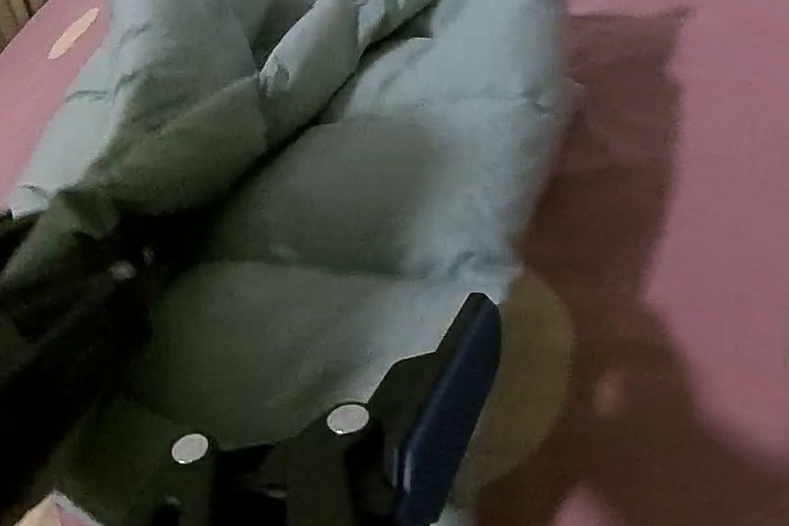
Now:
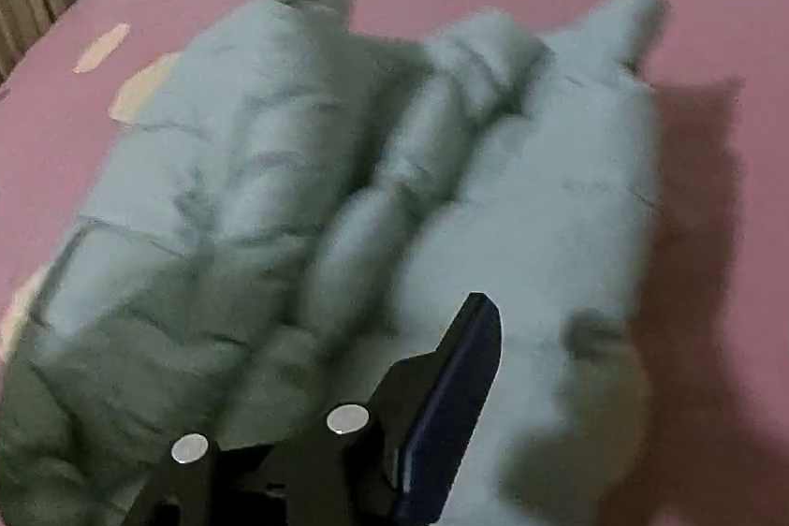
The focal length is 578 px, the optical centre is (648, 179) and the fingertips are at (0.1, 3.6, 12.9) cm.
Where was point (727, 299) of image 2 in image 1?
[665, 241]
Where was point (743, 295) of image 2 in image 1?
[684, 237]
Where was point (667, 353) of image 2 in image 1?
[593, 300]
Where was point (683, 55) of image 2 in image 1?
out of view
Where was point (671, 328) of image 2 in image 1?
[600, 275]
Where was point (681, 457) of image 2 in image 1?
[607, 419]
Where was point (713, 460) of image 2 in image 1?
[646, 427]
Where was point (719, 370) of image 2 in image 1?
[653, 320]
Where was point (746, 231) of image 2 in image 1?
[689, 167]
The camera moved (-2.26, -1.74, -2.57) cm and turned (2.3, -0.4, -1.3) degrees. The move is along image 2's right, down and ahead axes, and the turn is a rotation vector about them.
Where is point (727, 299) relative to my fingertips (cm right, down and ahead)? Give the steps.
In image 1: (665, 241)
Lens distortion: small
With the camera's turn undone = (665, 241) rotated by (-2.3, 0.4, 1.3) degrees = (667, 265)
Parallax in x = 667 - 727 = -60 px
Pixels from centre = 667 - 648 = 19 px
Depth = (focal length · move right - pixels from centre · move ahead) / parallax = (578 · (-2.26) - 19 · (-2.57)) / (-60) = (-1306.28 - (-48.83)) / (-60) = -1257.45 / (-60) = 21.0 cm
Right of the camera = (x - centre x) · depth / focal length = (727 - 648) · 21.0 / 578 = 2.9 cm
Down from the camera = (y - centre y) · depth / focal length = (299 - 179) · 21.0 / 578 = 4.4 cm
Offset = (right, down, depth) - fingertips = (2.9, 4.4, 21.0) - (0.1, 3.6, 12.9) = (2.8, 0.8, 8.1) cm
Would closing now pinch that exact spot? no
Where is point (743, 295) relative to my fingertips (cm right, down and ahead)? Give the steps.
In image 1: (684, 237)
Lens distortion: small
With the camera's turn undone = (684, 237) rotated by (-2.3, 0.4, 1.3) degrees = (687, 261)
Parallax in x = 687 - 743 = -56 px
Pixels from centre = 687 - 648 = 39 px
Depth = (focal length · move right - pixels from centre · move ahead) / parallax = (578 · (-2.26) - 39 · (-2.57)) / (-56) = (-1306.28 - (-100.23)) / (-56) = -1206.05 / (-56) = 21.5 cm
Right of the camera = (x - centre x) · depth / focal length = (743 - 648) · 21.5 / 578 = 3.5 cm
Down from the camera = (y - centre y) · depth / focal length = (295 - 179) · 21.5 / 578 = 4.3 cm
Offset = (right, down, depth) - fingertips = (3.5, 4.3, 21.5) - (0.1, 3.6, 12.9) = (3.4, 0.7, 8.6) cm
Would closing now pinch that exact spot? no
